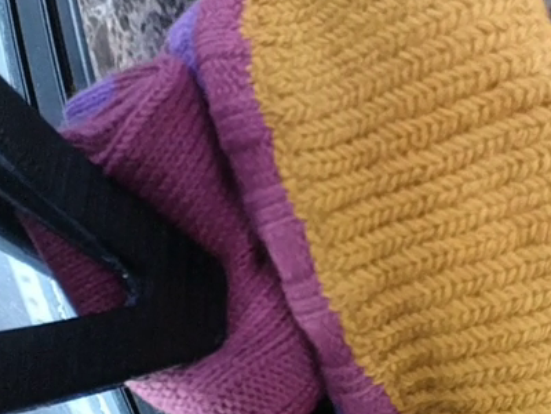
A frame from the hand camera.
The spot at pixel x=17, y=102 and the maroon-purple sock at x=247, y=308 sit about 2 inches from each other.
From the viewpoint of this photo, the maroon-purple sock at x=247, y=308 is 3 inches away.
The scene depth at the spot at pixel x=17, y=309 is 9 inches.
The z-distance from the camera to the spot at pixel x=17, y=102 is 2 inches.
The camera sees the spot at pixel x=550, y=316 at a depth of 2 inches.
The spot at pixel x=429, y=311 lies at roughly 2 inches from the camera.
